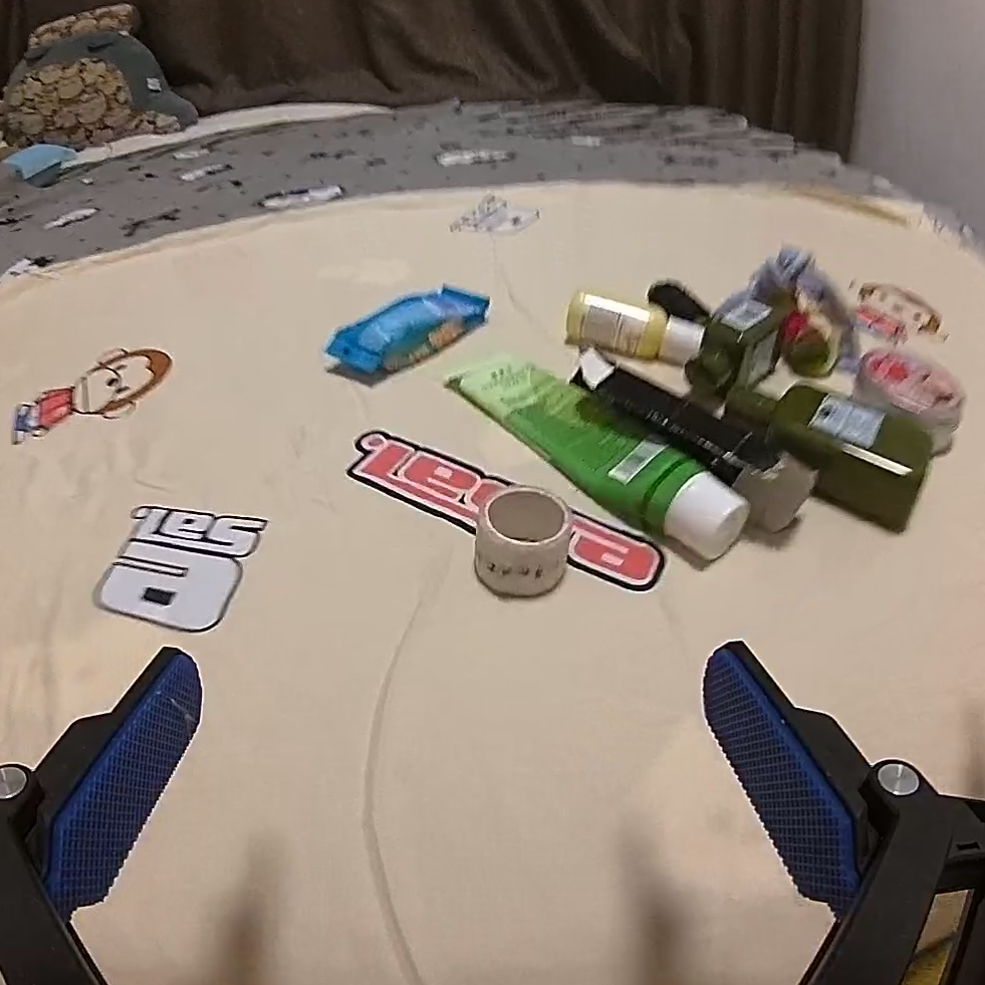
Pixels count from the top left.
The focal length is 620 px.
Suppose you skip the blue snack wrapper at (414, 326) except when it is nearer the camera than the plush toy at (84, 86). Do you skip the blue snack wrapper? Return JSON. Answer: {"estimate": "no"}
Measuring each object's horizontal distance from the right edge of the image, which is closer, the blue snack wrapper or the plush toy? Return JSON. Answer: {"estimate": "the blue snack wrapper"}
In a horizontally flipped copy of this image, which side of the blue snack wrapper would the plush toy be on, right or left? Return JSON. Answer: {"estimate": "right"}
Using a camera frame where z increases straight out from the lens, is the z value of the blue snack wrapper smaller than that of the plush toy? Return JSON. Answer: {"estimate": "yes"}
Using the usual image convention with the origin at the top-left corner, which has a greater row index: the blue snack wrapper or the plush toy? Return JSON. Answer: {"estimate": "the blue snack wrapper"}
